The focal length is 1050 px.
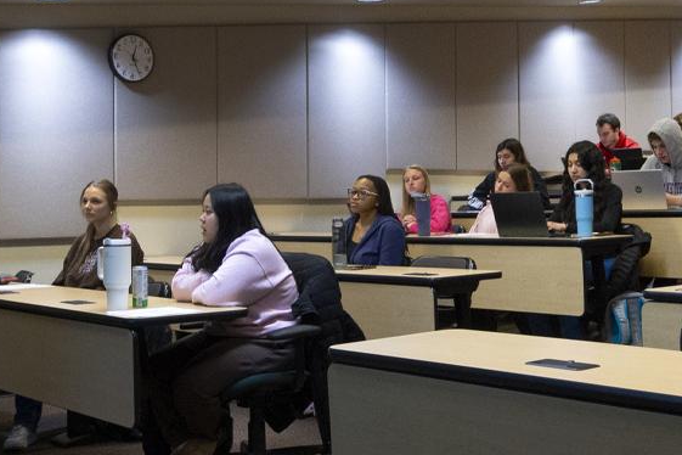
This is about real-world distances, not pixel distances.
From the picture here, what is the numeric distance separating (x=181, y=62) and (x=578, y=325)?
10.6 ft

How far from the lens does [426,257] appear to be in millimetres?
5647

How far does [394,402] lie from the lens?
2.61 metres

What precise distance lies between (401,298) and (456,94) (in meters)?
3.85

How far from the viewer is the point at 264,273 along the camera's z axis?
4.09 m

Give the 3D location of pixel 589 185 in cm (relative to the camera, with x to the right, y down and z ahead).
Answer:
(149, -25, 642)

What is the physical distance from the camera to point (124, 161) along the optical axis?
7.08 meters

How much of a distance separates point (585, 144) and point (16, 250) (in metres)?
3.64

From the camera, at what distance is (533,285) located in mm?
6025

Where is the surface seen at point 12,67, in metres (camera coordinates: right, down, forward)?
(-2.09, -1.02, 6.63)

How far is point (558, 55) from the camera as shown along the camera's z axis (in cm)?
904

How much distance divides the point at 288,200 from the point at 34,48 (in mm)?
2132

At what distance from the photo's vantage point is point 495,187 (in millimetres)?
7189

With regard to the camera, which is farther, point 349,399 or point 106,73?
point 106,73

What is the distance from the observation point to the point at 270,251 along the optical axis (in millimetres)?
4135

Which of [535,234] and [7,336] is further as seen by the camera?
[535,234]

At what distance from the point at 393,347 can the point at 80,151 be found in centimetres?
462

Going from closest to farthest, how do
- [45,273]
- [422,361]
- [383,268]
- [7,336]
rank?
1. [422,361]
2. [7,336]
3. [383,268]
4. [45,273]

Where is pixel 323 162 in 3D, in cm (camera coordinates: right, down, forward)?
(-13, -48, 786)

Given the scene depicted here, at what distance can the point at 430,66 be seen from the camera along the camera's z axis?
27.5ft

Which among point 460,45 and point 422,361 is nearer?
point 422,361

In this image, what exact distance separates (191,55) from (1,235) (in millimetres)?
1852

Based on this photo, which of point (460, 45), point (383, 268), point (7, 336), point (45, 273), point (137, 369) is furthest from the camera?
point (460, 45)
